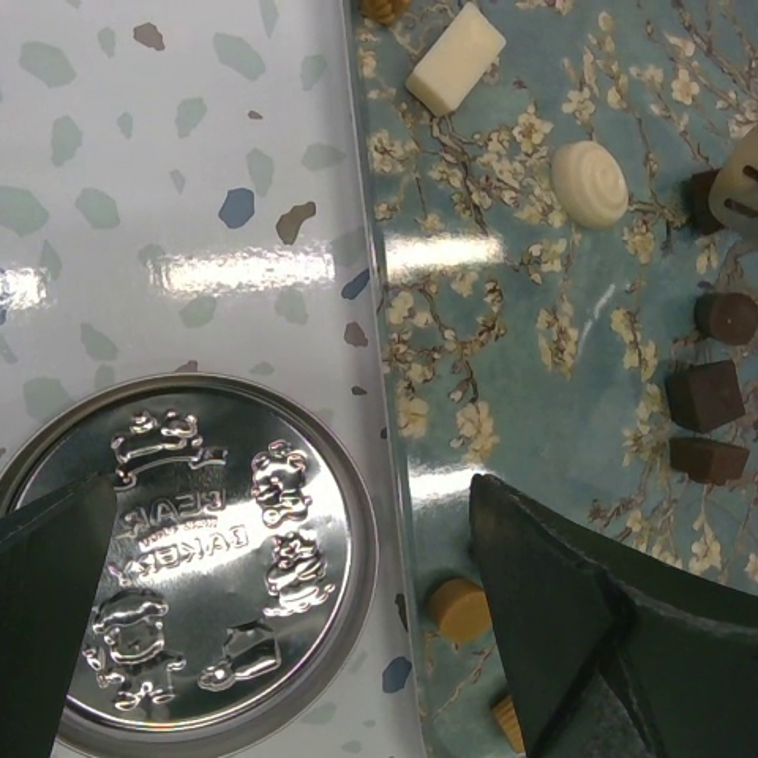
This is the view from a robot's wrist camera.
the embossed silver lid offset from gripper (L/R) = left: 2.5 centimetres
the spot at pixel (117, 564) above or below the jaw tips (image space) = below
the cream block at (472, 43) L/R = right
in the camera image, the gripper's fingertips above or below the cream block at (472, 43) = below
